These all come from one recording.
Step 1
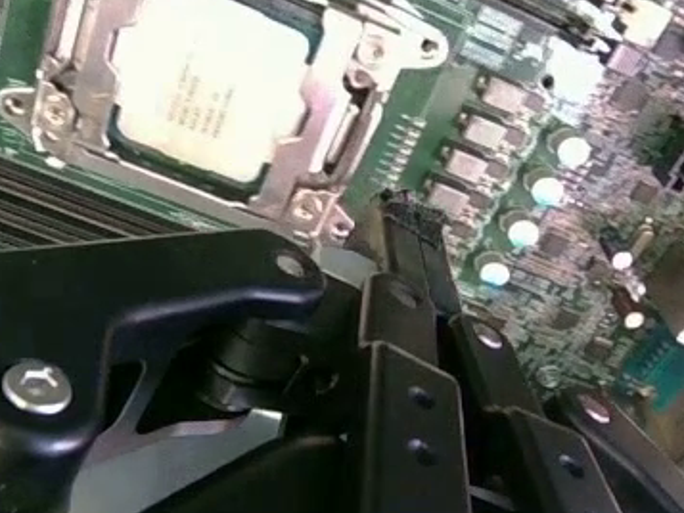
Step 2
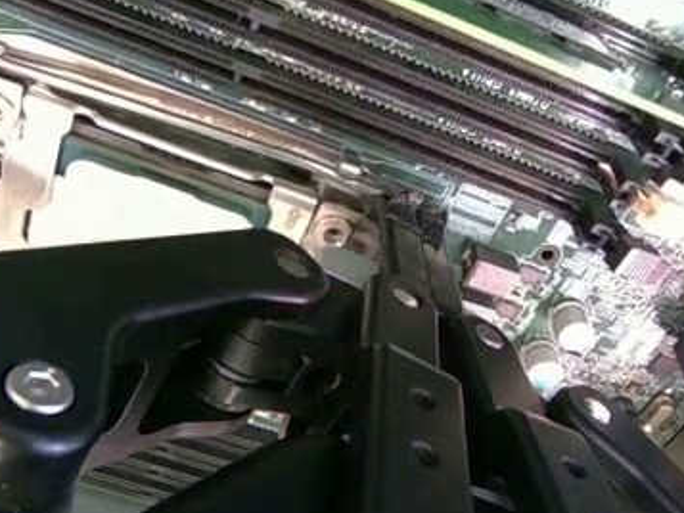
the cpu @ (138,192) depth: 14.9 cm
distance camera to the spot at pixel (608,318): 17.0 cm
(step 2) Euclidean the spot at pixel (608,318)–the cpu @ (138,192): 10.5 cm
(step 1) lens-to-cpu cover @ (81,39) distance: 18.7 cm
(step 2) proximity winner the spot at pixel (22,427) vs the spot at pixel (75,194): the spot at pixel (22,427)
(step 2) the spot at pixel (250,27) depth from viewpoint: 13.4 cm
